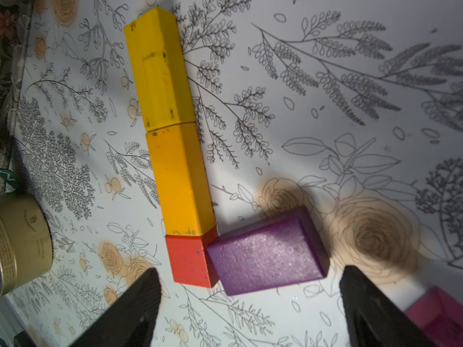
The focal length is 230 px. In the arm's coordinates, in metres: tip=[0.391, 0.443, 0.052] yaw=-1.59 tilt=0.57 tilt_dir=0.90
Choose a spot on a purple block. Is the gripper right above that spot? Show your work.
Purple block: at (269, 254)
Spot straight below the gripper: (268, 255)
Gap right in the image ≈ 0.001 m
Gap up in the image ≈ 0.001 m
Image right, in the arm's axes = (cos(yaw), sin(yaw)) = (cos(-1.59), sin(-1.59)) = (-0.019, -1.000)
Image up, in the arm's axes = (-sin(yaw), cos(yaw)) = (1.000, -0.019)
Move = gap right × image right + gap up × image up = 0.001 × (-0.019, -1.000) + 0.001 × (1.000, -0.019) = (0.001, -0.001) m
Target = tip + move = (0.391, 0.443) + (0.001, -0.001) = (0.392, 0.442) m
Length of the move = √(0.001² + (-0.001)²) = 0.001 m
Lined up (within 0.02 m)? 0.001 < 0.02, so yes
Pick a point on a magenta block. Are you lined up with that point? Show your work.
Magenta block: at (450, 322)
Spot straight below the gripper: (268, 255)
Gap right in the image ≈ 0.070 m
Gap up in the image ≈ -0.005 m
Image right, in the arm's axes = (cos(yaw), sin(yaw)) = (cos(-1.59), sin(-1.59)) = (-0.019, -1.000)
Image up, in the arm's axes = (-sin(yaw), cos(yaw)) = (1.000, -0.019)
Move = gap right × image right + gap up × image up = 0.070 × (-0.019, -1.000) + (-0.005) × (1.000, -0.019) = (-0.006, -0.070) m
Target = tip + move = (0.391, 0.443) + (-0.006, -0.070) = (0.385, 0.373) m
Length of the move = √((-0.006)² + (-0.070)²) = 0.070 m
Lined up (within 0.02 m)? 0.070 ≥ 0.02, so no
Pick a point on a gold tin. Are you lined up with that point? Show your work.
Gold tin: at (7, 244)
Spot straight below the gripper: (268, 255)
Gap right in the image ≈ -0.263 m
Gap up in the image ≈ -0.051 m, after correcting for the viewing angle (in raw pixels, the point is above the landing spot)
Image right, in the arm's axes = (cos(yaw), sin(yaw)) = (cos(-1.59), sin(-1.59)) = (-0.019, -1.000)
Image up, in the arm's axes = (-sin(yaw), cos(yaw)) = (1.000, -0.019)
Move = gap right × image right + gap up × image up = -0.263 × (-0.019, -1.000) + (-0.051) × (1.000, -0.019) = (-0.046, 0.264) m
Target = tip + move = (0.391, 0.443) + (-0.046, 0.264) = (0.345, 0.707) m
Length of the move = √((-0.046)² + 0.264²) = 0.268 m
Lined up (within 0.02 m)? 0.268 ≥ 0.02, so no
